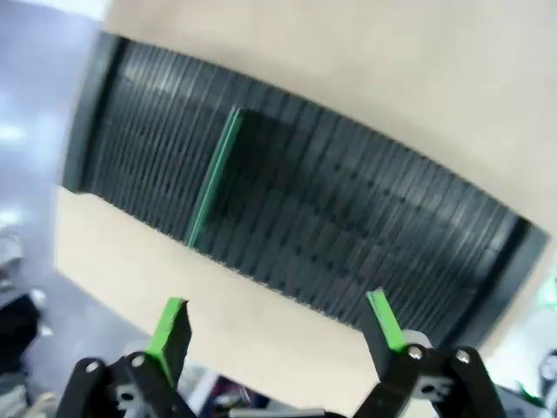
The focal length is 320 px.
Q: Pick the nearer of pixel (372, 369) and pixel (399, 71). Answer in a sentence.
A: Of the two, pixel (372, 369) and pixel (399, 71), the one nearest the camera is pixel (399, 71).
Q: Pick the nearer of pixel (20, 278) and the rack at pixel (365, 236). Answer in a sentence.
A: Of the two, pixel (20, 278) and the rack at pixel (365, 236), the one nearest the camera is the rack at pixel (365, 236).
Q: Pick the nearer of pixel (58, 250) and pixel (199, 181). Answer in a sentence.
A: Of the two, pixel (58, 250) and pixel (199, 181), the one nearest the camera is pixel (199, 181).
Q: Pick the nearer of pixel (448, 65) and pixel (190, 283). Answer in a sentence.
A: Of the two, pixel (448, 65) and pixel (190, 283), the one nearest the camera is pixel (448, 65).
Q: how far away is pixel (58, 250) from pixel (448, 65)
Measure in cm. Answer in a sentence.
A: From pixel (448, 65) to pixel (58, 250) it is 54.3 cm.
